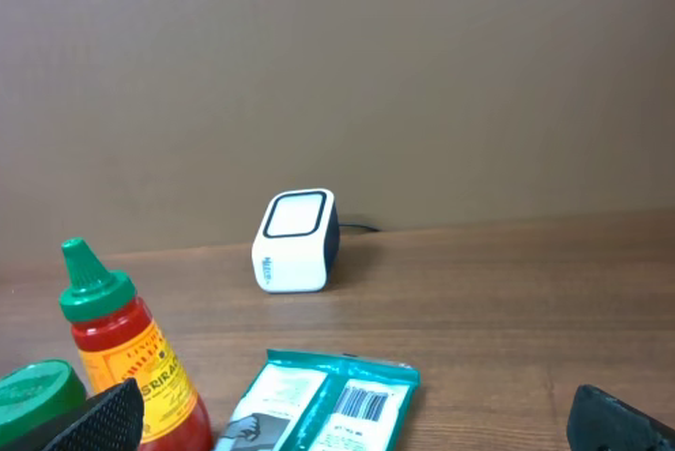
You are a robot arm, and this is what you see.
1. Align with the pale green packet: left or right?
left
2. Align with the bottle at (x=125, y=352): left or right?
left
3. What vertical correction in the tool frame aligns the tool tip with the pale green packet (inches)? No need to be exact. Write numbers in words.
down seven inches
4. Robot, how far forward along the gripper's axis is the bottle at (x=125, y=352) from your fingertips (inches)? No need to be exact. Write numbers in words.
six inches
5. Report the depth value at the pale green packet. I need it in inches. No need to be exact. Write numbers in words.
twelve inches
